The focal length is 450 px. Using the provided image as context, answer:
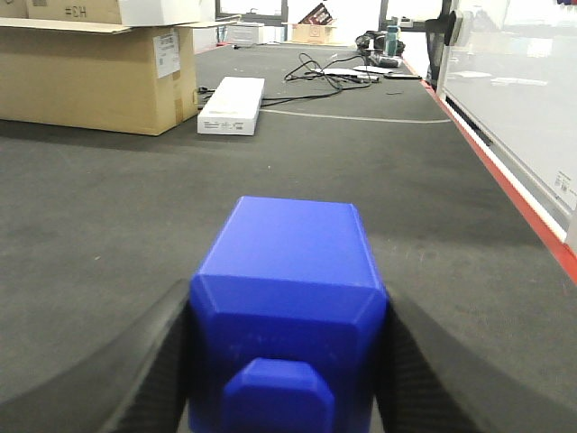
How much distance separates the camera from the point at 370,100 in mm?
1560

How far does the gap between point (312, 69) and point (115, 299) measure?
189.0 cm

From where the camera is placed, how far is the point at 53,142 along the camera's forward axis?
1.001 m

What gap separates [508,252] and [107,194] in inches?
24.81

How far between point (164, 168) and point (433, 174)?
0.539m

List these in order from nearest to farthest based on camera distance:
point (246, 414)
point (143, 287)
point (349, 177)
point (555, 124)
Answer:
point (246, 414) → point (143, 287) → point (555, 124) → point (349, 177)

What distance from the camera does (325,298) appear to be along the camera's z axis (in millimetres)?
98

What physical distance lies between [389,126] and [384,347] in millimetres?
1184

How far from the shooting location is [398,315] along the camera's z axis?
0.100m

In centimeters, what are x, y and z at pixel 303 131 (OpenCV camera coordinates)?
(3.7, -18.6, 116.7)

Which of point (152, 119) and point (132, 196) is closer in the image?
point (132, 196)

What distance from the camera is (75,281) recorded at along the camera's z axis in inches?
20.80

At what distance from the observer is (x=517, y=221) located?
2.362 ft

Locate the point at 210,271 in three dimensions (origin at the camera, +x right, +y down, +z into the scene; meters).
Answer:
(-0.019, 0.017, 0.107)

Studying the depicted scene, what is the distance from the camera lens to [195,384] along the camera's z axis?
0.345ft

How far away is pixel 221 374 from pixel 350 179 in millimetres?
780

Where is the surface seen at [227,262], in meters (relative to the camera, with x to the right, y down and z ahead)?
(-0.015, 0.015, 0.110)

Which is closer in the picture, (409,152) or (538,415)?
(538,415)

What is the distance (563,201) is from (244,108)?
754 mm

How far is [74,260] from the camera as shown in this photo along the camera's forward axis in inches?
22.43

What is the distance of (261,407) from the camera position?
0.089 metres

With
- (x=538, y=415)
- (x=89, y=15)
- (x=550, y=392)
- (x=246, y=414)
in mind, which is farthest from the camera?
(x=89, y=15)

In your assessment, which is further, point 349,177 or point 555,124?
point 349,177
